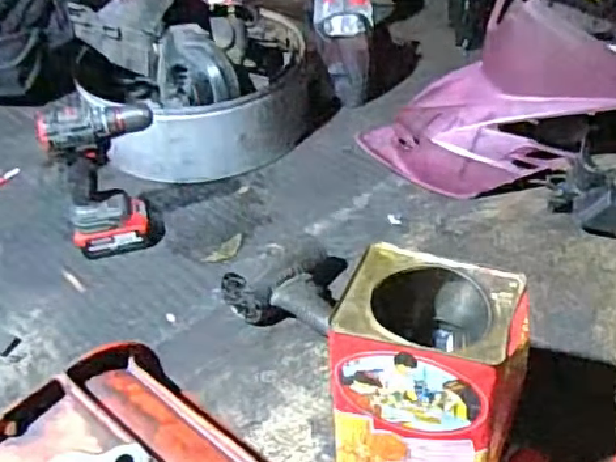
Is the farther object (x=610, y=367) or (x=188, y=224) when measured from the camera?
(x=188, y=224)

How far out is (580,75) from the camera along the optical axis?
1124 mm

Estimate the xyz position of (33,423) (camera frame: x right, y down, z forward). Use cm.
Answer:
(-14.3, 10.1, 40.5)

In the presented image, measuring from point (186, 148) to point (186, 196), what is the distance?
85mm

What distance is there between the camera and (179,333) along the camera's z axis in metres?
1.074

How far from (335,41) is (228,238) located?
48.6 centimetres

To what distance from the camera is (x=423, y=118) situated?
1.284 metres

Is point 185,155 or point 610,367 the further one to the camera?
point 185,155

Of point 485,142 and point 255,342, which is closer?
point 255,342

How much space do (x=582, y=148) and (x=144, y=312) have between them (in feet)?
2.307

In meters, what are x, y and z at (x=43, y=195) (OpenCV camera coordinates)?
(-0.449, -0.059, 1.343)

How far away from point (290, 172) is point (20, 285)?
0.482m

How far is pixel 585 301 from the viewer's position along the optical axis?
0.996 m

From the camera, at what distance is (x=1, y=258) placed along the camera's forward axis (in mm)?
1252

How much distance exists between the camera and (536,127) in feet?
3.879

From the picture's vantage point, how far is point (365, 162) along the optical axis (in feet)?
4.436

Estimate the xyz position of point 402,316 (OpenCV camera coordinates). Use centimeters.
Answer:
(11.1, 10.0, 86.0)

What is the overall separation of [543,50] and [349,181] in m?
0.399

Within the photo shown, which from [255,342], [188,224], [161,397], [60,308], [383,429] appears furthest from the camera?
[188,224]

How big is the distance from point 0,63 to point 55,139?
0.432 m

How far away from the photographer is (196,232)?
126.4 cm

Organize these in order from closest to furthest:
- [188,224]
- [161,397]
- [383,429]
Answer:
[161,397] → [383,429] → [188,224]

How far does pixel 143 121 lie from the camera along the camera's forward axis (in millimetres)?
1122
